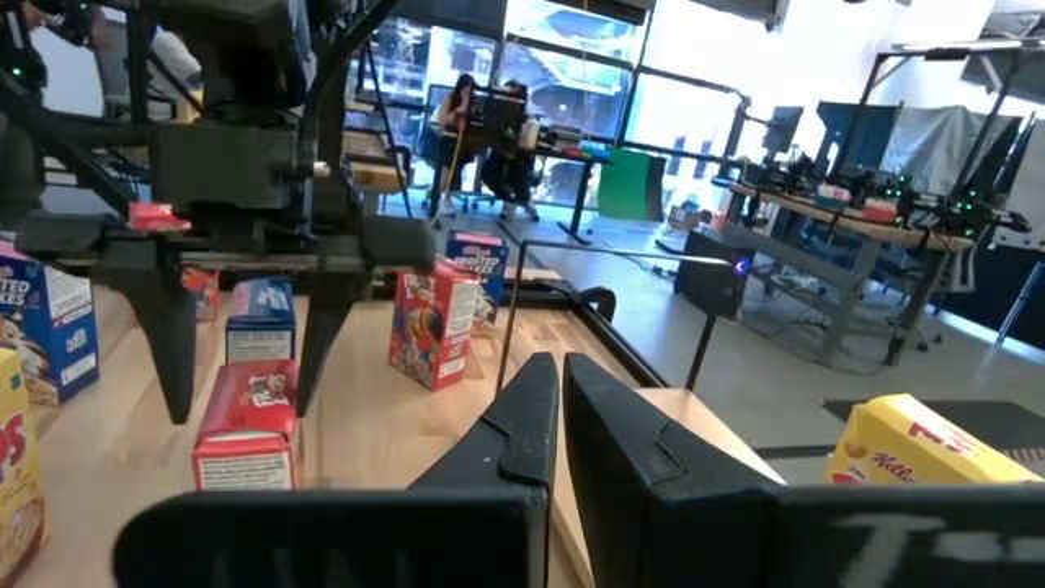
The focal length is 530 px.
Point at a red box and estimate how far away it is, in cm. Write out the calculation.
Location: (249, 438)
Edge pixels: (201, 424), (297, 424)
Apparent size = 297 - 201 = 96 px
Real size: about 4.1 cm
Depth = focal length * real size / apparent size = 530 * 4.1 / 96 = 22.6 cm
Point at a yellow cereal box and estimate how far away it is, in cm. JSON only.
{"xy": [902, 443], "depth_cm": 25.6}
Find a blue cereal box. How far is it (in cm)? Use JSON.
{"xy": [258, 325], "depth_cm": 33.8}
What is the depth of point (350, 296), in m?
0.27
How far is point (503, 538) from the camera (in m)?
0.03
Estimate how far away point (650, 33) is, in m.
4.63
